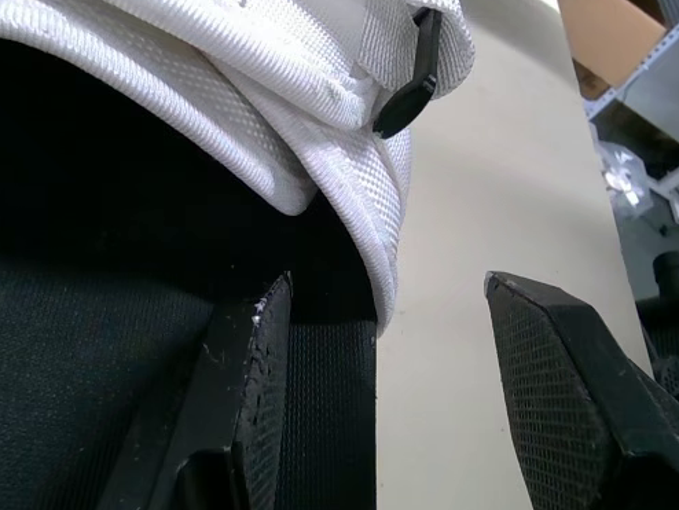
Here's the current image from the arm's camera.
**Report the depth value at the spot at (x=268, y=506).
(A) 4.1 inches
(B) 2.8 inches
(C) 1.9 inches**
B

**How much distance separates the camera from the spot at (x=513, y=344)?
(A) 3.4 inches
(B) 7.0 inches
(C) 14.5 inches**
A

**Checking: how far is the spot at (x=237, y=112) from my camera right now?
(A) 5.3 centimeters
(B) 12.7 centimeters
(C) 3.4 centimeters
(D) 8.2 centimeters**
D

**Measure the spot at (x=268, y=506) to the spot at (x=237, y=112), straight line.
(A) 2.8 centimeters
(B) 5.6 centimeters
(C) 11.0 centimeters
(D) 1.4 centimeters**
B

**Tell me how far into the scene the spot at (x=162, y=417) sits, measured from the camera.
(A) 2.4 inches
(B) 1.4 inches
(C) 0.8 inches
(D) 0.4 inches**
A

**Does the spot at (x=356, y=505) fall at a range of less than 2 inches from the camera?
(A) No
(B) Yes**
A

